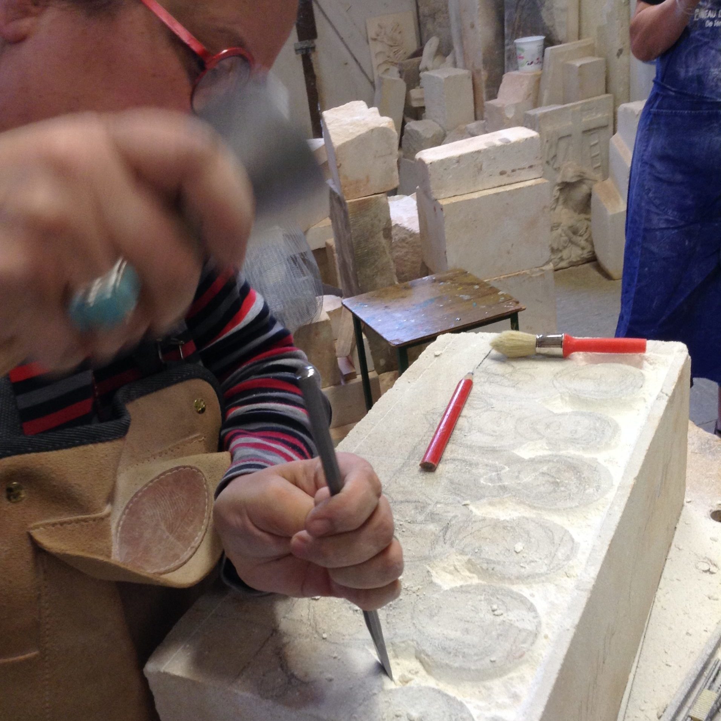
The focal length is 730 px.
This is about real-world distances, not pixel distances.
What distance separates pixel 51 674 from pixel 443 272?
2245 mm

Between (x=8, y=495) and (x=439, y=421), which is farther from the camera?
(x=439, y=421)

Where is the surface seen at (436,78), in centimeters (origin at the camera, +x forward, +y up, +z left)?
(546, 212, -57)

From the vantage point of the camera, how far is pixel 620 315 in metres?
2.18

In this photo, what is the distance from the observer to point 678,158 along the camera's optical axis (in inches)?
75.1

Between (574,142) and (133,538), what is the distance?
13.8 feet

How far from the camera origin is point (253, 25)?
50 centimetres

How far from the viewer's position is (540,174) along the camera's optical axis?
118 inches

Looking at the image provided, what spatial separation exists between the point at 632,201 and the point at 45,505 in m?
1.85

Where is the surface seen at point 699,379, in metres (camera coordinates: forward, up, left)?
(3.09, -0.08, -1.44)

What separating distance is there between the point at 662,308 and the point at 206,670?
168cm

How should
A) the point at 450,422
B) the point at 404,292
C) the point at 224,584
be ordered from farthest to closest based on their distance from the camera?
the point at 404,292 > the point at 450,422 > the point at 224,584

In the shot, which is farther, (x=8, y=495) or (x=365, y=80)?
(x=365, y=80)

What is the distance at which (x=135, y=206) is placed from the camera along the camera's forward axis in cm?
35

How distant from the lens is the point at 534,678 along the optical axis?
2.35 feet

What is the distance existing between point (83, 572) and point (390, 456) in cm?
50

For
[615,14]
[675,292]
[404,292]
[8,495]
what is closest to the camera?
[8,495]

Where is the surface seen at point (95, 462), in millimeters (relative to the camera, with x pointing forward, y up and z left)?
(734, -103, 268)

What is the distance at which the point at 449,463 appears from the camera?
1.07 metres

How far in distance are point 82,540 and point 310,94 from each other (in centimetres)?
599

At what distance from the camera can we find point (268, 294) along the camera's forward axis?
97.7 inches

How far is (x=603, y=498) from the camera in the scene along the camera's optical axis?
0.95m

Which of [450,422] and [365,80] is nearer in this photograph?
[450,422]
